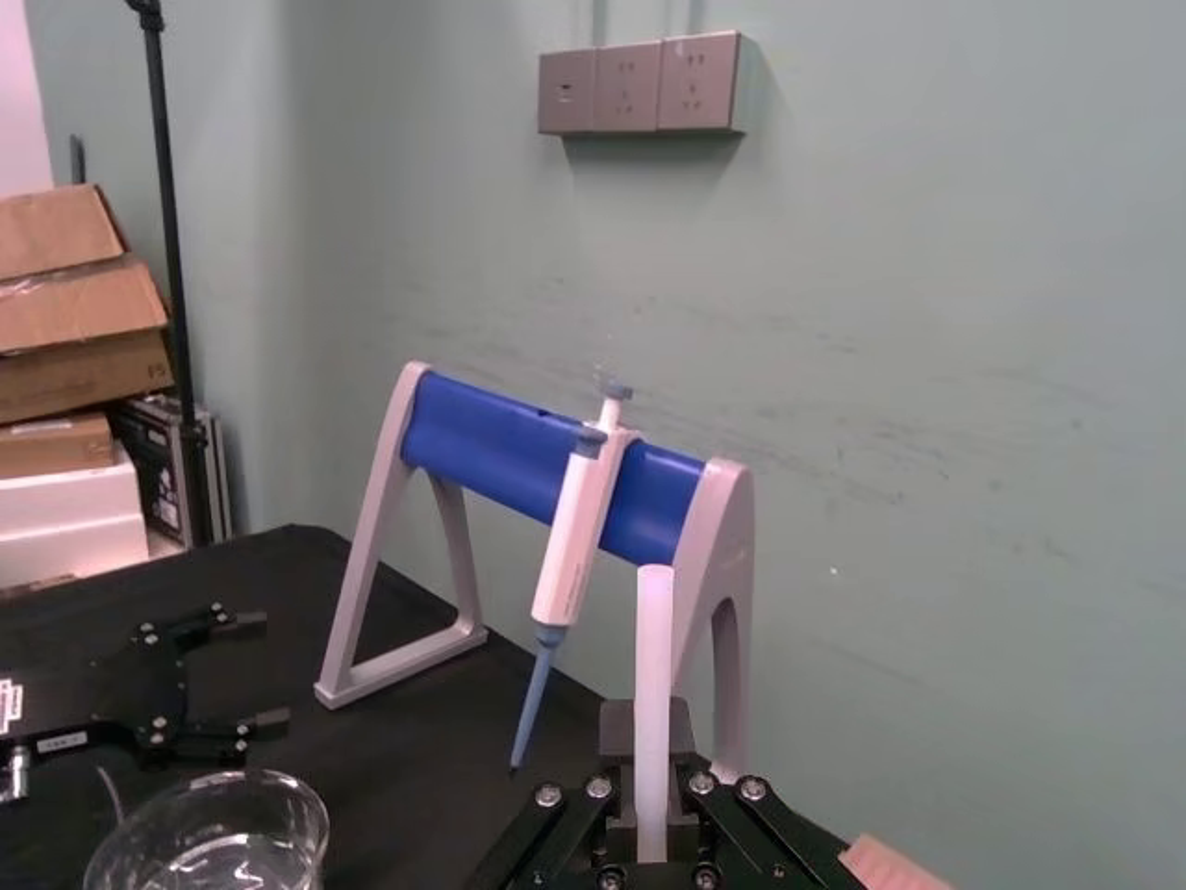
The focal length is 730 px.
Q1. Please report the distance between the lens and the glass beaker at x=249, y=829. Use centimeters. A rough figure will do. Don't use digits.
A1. thirty-six centimetres

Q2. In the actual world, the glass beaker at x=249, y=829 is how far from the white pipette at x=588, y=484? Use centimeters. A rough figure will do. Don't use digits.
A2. twenty-five centimetres

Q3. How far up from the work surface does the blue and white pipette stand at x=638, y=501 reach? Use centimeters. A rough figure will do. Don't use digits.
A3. twenty-seven centimetres

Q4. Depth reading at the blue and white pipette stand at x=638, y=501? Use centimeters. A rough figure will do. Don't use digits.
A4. forty-three centimetres

